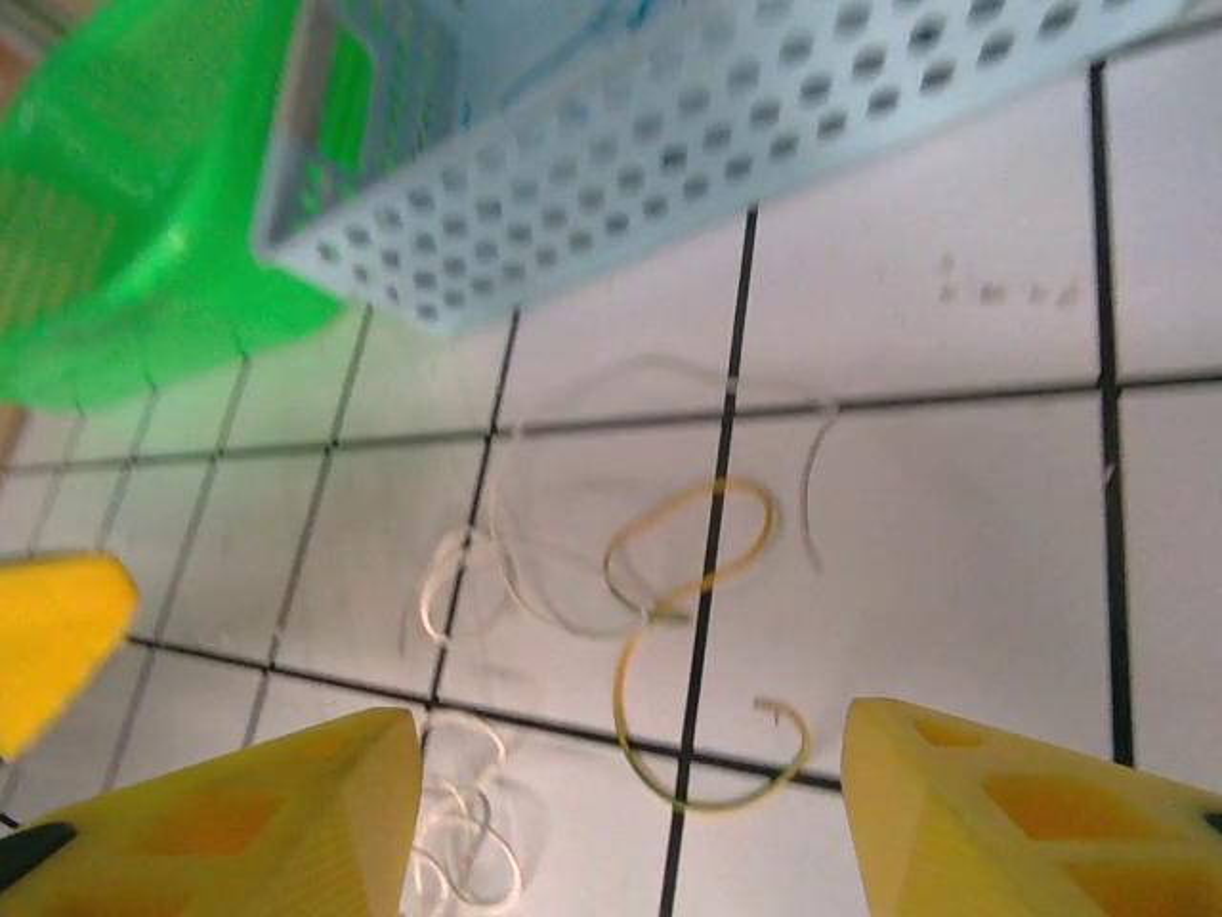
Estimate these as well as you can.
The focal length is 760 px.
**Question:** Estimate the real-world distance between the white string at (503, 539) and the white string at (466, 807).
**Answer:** 3.4 in

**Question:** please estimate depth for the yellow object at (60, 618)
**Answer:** 8.1 in

